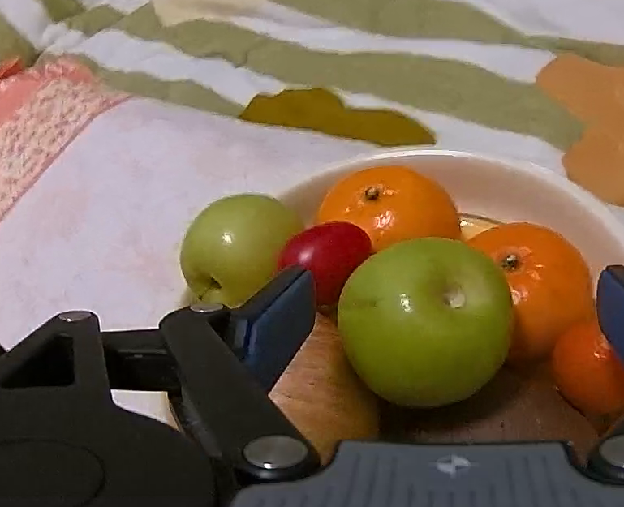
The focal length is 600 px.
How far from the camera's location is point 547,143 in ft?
1.763

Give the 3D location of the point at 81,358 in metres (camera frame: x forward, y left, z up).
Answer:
(0.085, 0.034, -0.016)

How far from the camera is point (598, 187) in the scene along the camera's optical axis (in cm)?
49.8

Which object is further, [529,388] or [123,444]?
[529,388]

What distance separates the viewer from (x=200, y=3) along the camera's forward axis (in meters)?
0.892

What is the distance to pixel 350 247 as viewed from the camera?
212mm

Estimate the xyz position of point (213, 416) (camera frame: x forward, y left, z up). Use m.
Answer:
(0.074, 0.013, -0.021)

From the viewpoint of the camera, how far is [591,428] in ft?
0.585

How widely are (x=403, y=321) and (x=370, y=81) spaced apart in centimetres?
54.3

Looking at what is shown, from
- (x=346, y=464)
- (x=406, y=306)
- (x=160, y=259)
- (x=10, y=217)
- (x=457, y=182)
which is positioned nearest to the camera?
(x=346, y=464)

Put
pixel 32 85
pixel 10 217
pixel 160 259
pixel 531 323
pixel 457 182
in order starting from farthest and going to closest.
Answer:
pixel 32 85, pixel 10 217, pixel 160 259, pixel 457 182, pixel 531 323

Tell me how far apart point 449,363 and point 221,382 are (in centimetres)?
10.1

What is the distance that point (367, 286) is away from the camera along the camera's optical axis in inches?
7.10

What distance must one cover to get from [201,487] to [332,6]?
31.50 inches

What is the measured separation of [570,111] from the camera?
54.9 centimetres

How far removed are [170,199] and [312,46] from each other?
472mm

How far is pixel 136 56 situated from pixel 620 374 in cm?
87.1

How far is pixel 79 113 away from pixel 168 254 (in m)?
0.190

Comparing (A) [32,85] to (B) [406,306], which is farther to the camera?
(A) [32,85]

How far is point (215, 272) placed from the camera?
0.234 metres

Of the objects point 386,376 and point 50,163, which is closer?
point 386,376

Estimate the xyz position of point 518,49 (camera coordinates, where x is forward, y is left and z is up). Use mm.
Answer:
(621, -228, 227)

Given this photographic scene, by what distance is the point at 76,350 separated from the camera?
0.284ft
